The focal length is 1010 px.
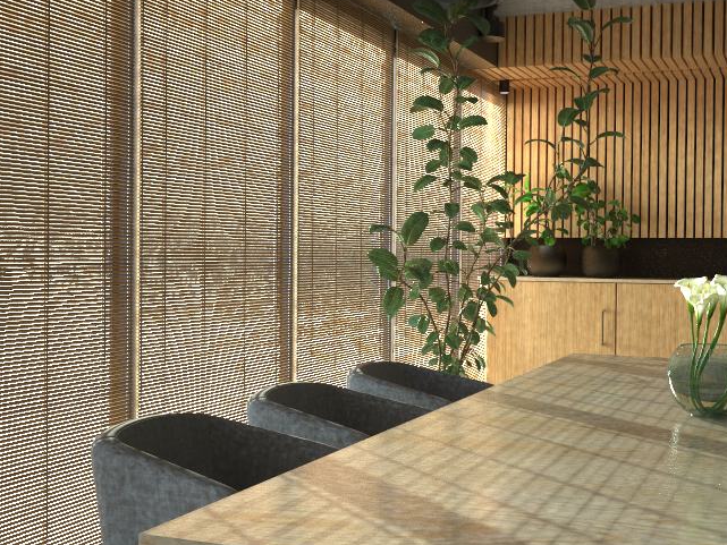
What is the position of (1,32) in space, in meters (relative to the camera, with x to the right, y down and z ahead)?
(-1.30, -0.86, 3.67)

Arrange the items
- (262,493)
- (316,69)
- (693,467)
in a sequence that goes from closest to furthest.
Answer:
(262,493), (693,467), (316,69)

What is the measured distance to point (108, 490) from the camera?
9.69 ft

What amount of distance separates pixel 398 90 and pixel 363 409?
11.3 ft

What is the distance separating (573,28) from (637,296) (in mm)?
2335

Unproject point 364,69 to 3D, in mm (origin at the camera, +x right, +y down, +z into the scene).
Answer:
(9, -1333, 6601)

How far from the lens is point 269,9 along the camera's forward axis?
5429mm

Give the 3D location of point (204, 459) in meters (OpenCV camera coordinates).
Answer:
(-0.53, 0.63, 3.42)

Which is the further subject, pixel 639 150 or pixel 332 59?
pixel 639 150

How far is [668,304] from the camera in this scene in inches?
333

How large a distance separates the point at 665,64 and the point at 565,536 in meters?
7.01

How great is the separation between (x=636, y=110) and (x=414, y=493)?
24.6 ft

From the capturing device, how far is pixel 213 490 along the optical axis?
276 cm

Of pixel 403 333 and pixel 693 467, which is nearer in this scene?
pixel 693 467

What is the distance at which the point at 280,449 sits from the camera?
3.38 metres

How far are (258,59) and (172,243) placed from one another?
1.24 m

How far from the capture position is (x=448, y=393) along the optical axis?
5027 millimetres

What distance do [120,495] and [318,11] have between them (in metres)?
3.76

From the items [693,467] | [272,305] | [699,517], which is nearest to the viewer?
[699,517]

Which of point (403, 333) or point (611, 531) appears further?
point (403, 333)

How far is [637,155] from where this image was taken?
360 inches

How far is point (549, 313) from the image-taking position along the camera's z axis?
8.89 m

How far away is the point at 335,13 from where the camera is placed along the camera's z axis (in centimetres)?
617
